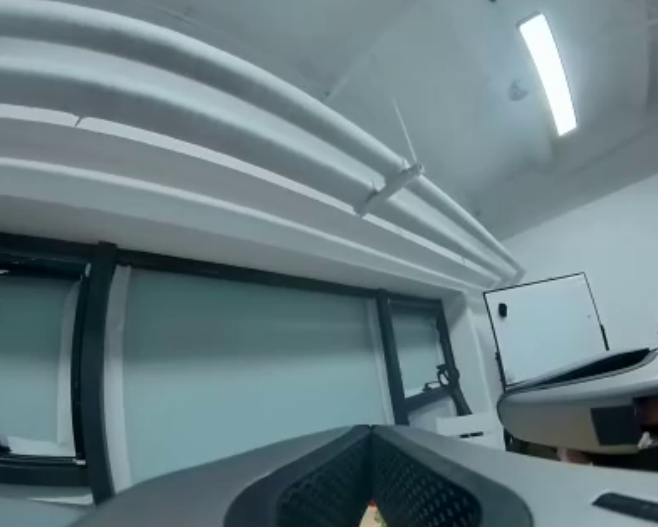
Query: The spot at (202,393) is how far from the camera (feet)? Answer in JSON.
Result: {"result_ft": 3.3}
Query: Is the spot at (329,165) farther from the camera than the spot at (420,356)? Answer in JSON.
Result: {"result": false}
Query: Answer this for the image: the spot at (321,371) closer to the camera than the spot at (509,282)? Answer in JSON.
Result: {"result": true}
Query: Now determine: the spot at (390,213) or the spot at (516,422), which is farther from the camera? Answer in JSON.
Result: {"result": "spot at (390,213)"}
